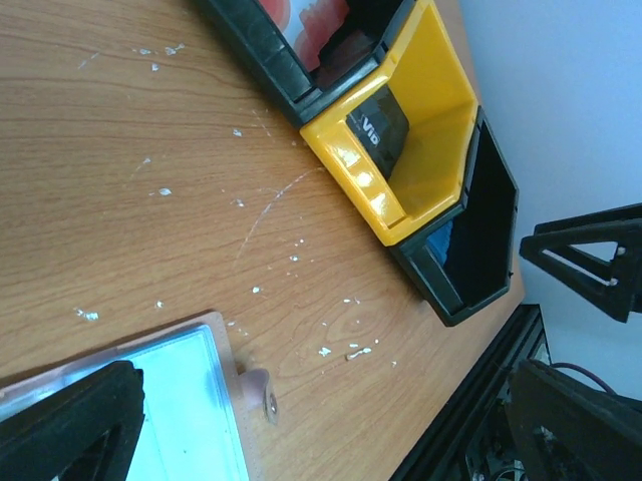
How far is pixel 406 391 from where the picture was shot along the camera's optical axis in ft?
1.167

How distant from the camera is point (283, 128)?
0.941ft

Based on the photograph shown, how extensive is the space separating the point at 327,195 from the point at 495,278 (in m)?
0.187

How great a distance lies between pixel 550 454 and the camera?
80 mm

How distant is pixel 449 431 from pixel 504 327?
0.796 ft

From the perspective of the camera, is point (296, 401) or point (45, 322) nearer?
point (45, 322)

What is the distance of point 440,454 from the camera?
384 mm

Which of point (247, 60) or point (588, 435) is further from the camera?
point (247, 60)

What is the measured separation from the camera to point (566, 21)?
596 mm

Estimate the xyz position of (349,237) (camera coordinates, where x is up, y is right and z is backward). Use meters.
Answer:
(0.003, 0.026, -0.327)

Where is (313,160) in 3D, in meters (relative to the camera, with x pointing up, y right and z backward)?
(0.063, -0.003, -0.307)

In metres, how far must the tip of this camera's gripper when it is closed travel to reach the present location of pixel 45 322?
0.134

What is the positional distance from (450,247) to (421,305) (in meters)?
0.079

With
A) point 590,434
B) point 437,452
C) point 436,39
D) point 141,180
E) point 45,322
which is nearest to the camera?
point 590,434

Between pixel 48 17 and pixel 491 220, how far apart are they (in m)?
0.406

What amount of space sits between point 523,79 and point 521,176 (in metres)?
0.161

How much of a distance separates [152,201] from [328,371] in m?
0.168

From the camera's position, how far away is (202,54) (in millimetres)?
243

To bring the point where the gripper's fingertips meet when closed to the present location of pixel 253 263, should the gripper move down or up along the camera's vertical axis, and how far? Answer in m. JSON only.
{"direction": "up", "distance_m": 0.021}

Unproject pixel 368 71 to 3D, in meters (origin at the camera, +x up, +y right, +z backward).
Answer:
(0.108, 0.032, -0.248)

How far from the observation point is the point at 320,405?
0.273m

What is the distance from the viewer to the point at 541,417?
0.265ft

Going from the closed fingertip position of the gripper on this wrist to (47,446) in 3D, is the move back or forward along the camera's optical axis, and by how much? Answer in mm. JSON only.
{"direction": "back", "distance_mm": 30}

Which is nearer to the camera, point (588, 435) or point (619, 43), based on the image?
point (588, 435)

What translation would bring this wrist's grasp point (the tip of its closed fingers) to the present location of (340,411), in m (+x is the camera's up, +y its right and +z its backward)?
(-0.090, 0.015, -0.192)

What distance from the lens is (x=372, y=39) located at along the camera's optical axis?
0.260m

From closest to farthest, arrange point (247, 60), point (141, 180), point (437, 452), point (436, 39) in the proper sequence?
point (141, 180)
point (247, 60)
point (436, 39)
point (437, 452)
